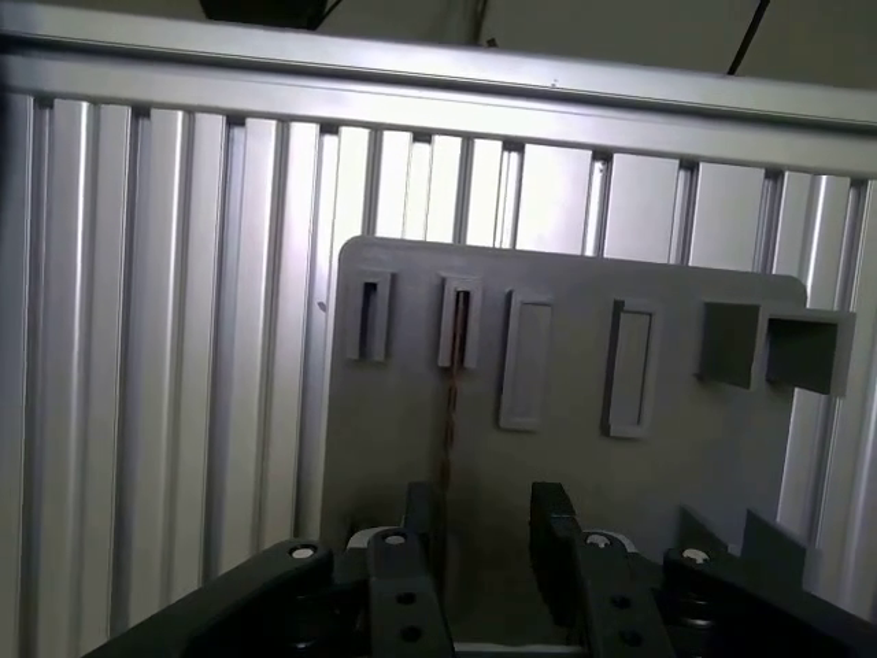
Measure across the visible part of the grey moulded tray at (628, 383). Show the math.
Physical size ≈ 20.6 cm
Opposite edges: (328, 430), (781, 471)
Size in the image = √((781 - 328)² + (471 - 430)²) = 455 px
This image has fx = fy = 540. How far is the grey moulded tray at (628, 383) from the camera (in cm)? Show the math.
Depth = focal length × physical size / size in the image = 540 × 20.6 / 455 = 24.4 cm
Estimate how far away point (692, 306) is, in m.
0.234
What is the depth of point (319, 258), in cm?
23.5
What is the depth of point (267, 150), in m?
0.230
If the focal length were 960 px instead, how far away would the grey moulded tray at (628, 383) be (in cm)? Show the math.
Depth = focal length × physical size / size in the image = 960 × 20.6 / 455 = 43.5 cm
